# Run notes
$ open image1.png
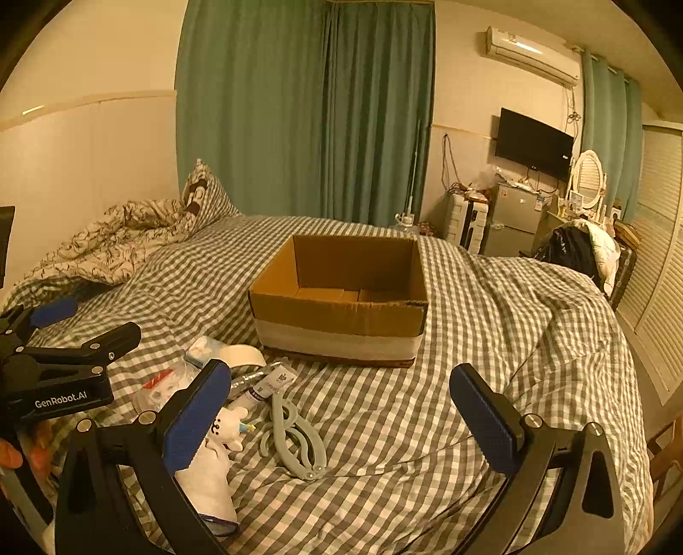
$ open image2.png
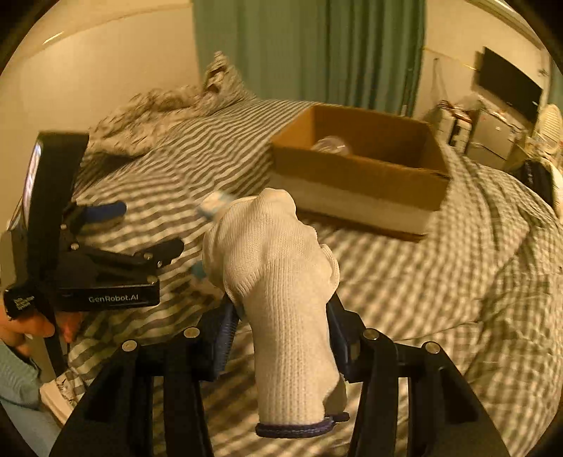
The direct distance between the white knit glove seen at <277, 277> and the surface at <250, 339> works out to 5.1 inches.
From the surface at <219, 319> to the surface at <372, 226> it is 9.1 inches.
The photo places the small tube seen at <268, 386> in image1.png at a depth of 11.0 inches.
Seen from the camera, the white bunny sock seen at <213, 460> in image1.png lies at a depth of 6.9 inches.
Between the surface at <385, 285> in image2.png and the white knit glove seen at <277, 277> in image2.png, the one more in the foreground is the white knit glove seen at <277, 277> in image2.png.
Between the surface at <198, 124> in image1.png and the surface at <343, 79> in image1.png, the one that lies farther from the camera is the surface at <343, 79> in image1.png.
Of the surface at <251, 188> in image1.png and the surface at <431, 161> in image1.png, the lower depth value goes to the surface at <251, 188> in image1.png.
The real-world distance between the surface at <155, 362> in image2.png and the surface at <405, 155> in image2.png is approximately 17.0 inches.
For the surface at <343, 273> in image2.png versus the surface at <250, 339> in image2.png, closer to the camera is the surface at <250, 339> in image2.png.
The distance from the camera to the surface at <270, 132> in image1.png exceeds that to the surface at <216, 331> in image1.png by 36.3 inches.
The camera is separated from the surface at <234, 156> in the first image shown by 43.8 inches.
